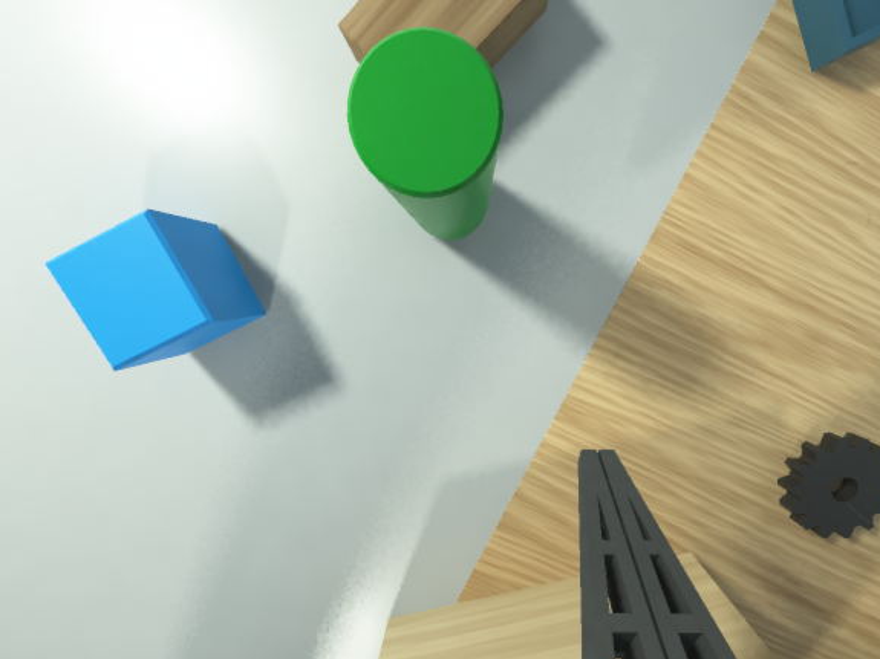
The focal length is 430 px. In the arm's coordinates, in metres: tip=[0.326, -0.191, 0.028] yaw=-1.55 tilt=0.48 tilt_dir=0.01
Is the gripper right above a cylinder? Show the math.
Cylinder: pixel (429, 127)
Going straight down, the gripper lands at: (544, 383)
Offset right in the picture ~ -0.039 m
Offset up in the picture ~ 0.070 m
Picture right, in the arm's axes = (cos(yaw), sin(yaw)) = (cos(-1.55), sin(-1.55)) = (0.021, -1.000)
Picture up, in the arm's axes = (-sin(yaw), cos(yaw)) = (1.000, 0.021)
Move = offset right * picture right + offset up * picture up = -0.039 * (0.021, -1.000) + 0.070 * (1.000, 0.021) = (0.069, 0.040) m
Goal = tip + move = (0.326, -0.191) + (0.069, 0.040) = (0.395, -0.151) m
Length of the move = sqrt(0.069**2 + 0.040**2) = 0.080 m
Lined up (within 0.02 m)? 0.080 >= 0.02, so no
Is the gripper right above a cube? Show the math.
Cube: pixel (156, 288)
Going straight down, the gripper lands at: (544, 383)
Offset right in the picture ~ -0.128 m
Offset up in the picture ~ 0.039 m
Picture right, in the arm's axes = (cos(yaw), sin(yaw)) = (cos(-1.55), sin(-1.55)) = (0.021, -1.000)
Picture up, in the arm's axes = (-sin(yaw), cos(yaw)) = (1.000, 0.021)
Move = offset right * picture right + offset up * picture up = -0.128 * (0.021, -1.000) + 0.039 * (1.000, 0.021) = (0.036, 0.129) m
Goal = tip + move = (0.326, -0.191) + (0.036, 0.129) = (0.362, -0.062) m
Length of the move = sqrt(0.036**2 + 0.129**2) = 0.134 m
Lined up (within 0.02 m)? 0.134 >= 0.02, so no
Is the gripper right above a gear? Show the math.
Gear: pixel (853, 491)
Going straight down, the gripper lands at: (544, 383)
Offset right in the picture ~ 0.132 m
Offset up in the picture ~ -0.045 m
Picture right, in the arm's axes = (cos(yaw), sin(yaw)) = (cos(-1.55), sin(-1.55)) = (0.021, -1.000)
Picture up, in the arm's axes = (-sin(yaw), cos(yaw)) = (1.000, 0.021)
Move = offset right * picture right + offset up * picture up = 0.132 * (0.021, -1.000) + (-0.045) * (1.000, 0.021) = (-0.042, -0.133) m
Goal = tip + move = (0.326, -0.191) + (-0.042, -0.133) = (0.284, -0.324) m
Length of the move = sqrt((-0.042)**2 + (-0.133)**2) = 0.139 m
Lined up (within 0.02 m)? 0.139 >= 0.02, so no
